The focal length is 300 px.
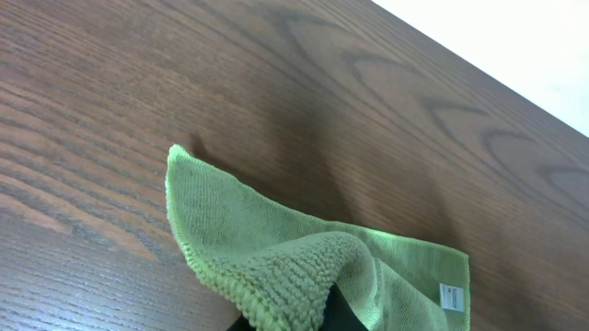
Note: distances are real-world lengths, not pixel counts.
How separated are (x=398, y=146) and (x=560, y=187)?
269 millimetres

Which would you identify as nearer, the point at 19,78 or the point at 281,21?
the point at 19,78

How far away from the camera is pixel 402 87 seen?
0.34 meters

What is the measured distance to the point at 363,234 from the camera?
272mm

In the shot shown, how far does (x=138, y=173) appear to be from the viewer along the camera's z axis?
0.22 meters

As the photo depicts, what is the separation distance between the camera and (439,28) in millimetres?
382

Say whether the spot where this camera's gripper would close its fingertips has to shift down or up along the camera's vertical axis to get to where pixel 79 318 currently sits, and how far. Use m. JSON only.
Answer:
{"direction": "down", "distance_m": 0.063}

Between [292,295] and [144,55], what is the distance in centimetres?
24.9

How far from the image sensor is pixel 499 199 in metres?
0.35

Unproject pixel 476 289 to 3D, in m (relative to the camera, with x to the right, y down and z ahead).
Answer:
(0.185, 0.128, 0.306)

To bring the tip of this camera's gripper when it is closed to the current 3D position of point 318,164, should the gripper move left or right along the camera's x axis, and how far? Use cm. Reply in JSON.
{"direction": "right", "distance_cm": 2.1}

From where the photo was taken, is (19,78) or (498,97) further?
(498,97)

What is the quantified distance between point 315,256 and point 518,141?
426mm

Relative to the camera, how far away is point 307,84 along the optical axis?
0.30 metres

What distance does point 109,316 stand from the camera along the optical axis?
0.19m

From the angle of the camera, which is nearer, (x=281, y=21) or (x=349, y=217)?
(x=349, y=217)

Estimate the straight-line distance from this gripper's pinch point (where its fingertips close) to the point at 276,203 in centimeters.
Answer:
15.4

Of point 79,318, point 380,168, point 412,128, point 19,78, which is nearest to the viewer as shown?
point 79,318

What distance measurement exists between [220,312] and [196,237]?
6.2 cm

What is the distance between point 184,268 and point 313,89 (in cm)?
19.7

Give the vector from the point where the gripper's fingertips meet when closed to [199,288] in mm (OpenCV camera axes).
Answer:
(-70, 55, 121)

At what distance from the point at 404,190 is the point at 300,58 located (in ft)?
0.56

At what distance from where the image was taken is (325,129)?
0.29 metres

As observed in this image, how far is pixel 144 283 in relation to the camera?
0.672 ft

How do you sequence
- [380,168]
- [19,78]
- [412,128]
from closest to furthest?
[19,78] < [380,168] < [412,128]

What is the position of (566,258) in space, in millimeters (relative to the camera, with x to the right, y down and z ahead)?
(335, 116, 368)

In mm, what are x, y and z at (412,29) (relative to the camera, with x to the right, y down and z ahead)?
(147, -173, 378)
